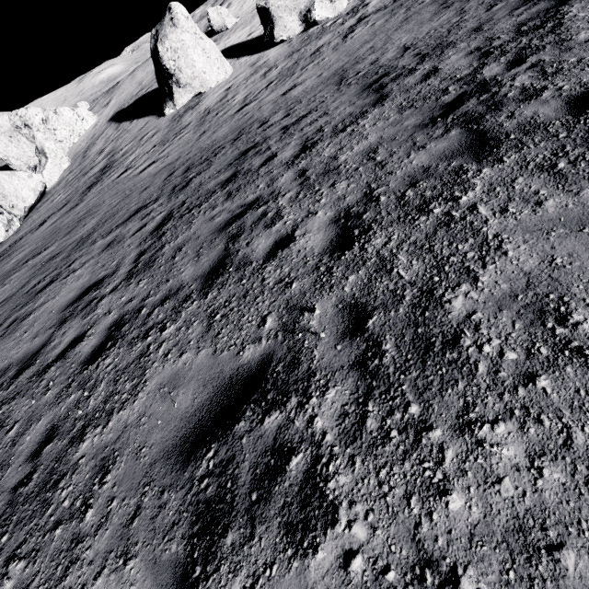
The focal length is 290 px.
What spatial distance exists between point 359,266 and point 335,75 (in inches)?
426

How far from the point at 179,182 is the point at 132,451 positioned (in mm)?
9189

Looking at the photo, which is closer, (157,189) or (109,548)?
(109,548)

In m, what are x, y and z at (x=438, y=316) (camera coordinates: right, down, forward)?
(1.19, 0.18, 2.44)

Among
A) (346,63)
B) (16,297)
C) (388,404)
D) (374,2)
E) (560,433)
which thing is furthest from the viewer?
(374,2)

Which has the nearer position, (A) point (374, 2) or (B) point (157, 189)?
(B) point (157, 189)

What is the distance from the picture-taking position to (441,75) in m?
6.33

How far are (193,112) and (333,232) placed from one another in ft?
64.2

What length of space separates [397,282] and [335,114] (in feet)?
21.8

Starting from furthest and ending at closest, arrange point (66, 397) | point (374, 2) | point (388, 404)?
point (374, 2) > point (66, 397) > point (388, 404)

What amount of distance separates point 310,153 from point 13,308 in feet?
30.7

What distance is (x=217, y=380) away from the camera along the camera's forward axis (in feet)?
10.1

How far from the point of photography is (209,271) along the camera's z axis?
477 cm

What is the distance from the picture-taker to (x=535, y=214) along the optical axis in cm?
271

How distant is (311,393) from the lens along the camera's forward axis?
2.48 m

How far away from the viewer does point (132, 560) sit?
7.28ft

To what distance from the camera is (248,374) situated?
2938 millimetres

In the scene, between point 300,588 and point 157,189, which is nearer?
point 300,588

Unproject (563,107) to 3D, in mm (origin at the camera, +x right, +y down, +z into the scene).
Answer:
(3324, -2313, 3637)

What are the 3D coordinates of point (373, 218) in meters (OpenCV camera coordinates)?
(1.02, -0.99, 3.82)

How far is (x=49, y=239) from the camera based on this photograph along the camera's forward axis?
1339 centimetres

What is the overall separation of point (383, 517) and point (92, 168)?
93.1ft

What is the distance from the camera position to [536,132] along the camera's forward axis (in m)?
3.53
